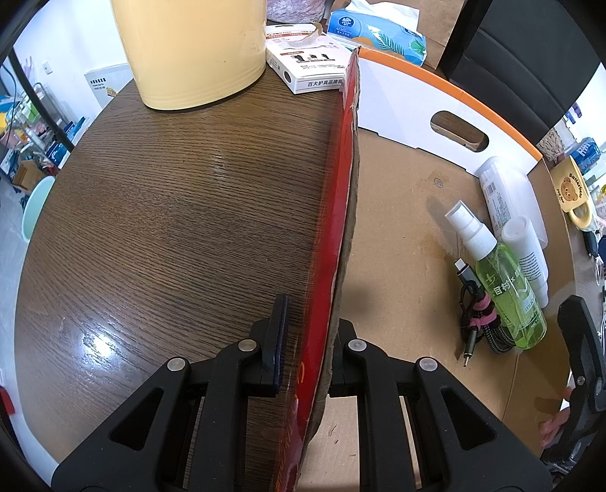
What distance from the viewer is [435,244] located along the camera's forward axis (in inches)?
6.00

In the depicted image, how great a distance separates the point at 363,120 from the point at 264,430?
0.228 meters

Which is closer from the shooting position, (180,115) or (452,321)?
(452,321)

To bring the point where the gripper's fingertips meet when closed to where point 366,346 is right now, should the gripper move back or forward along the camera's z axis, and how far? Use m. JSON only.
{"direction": "back", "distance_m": 0.054}

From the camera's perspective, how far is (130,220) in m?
0.133

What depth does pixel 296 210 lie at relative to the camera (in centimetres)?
14.8

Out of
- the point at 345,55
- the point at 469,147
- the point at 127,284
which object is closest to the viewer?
the point at 127,284

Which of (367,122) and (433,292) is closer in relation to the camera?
(433,292)

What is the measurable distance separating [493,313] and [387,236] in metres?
0.100

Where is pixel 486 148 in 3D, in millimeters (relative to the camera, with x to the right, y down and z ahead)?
(171, -86, 154)

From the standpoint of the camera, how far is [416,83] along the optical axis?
0.418 ft

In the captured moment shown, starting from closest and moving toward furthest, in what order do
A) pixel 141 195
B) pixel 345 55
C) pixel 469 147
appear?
pixel 141 195 → pixel 469 147 → pixel 345 55

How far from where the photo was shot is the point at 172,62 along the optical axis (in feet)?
0.396

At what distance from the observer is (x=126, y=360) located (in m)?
0.103

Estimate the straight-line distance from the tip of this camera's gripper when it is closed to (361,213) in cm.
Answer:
7.0

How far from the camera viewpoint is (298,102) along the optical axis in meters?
0.184

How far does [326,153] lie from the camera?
0.546 feet

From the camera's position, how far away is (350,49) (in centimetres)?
22.7

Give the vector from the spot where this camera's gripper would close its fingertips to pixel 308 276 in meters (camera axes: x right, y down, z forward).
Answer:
(0.004, -0.014, 0.005)

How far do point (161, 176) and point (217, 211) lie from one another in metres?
0.057

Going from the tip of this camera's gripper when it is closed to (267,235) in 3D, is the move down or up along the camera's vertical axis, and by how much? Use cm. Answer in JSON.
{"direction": "up", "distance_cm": 3.8}

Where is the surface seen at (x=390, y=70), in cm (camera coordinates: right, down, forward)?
(6.2, -11.9, 12.3)

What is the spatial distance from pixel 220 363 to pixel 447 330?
0.481 ft

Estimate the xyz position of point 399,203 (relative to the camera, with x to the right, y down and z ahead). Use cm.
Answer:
(7.1, -2.7, 15.9)

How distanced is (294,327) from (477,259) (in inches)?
4.94

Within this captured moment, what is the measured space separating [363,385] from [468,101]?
20.2 centimetres
